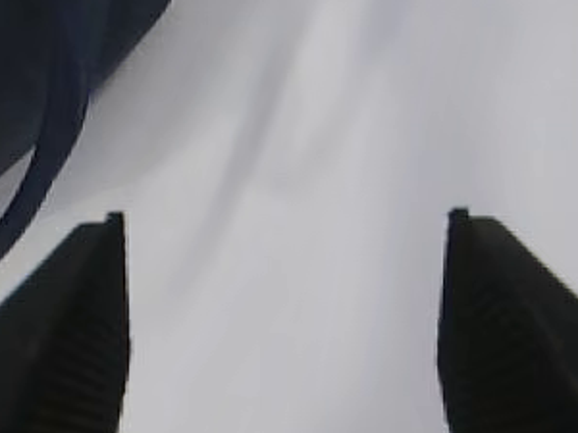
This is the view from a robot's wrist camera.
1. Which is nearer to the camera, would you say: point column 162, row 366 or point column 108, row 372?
Point column 108, row 372
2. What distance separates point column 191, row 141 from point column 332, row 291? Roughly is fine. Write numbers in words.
One hundred two millimetres
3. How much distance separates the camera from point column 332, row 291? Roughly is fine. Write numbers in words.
Four hundred sixty-seven millimetres
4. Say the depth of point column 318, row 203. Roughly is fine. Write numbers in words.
Four hundred seventy-three millimetres
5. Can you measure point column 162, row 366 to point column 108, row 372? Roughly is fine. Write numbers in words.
Three hundred fifty millimetres
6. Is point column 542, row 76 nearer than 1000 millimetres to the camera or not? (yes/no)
Yes
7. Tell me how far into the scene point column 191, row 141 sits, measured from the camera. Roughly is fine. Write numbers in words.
Four hundred seventy-four millimetres
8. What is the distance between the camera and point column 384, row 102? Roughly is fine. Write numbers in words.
Four hundred eighty-two millimetres
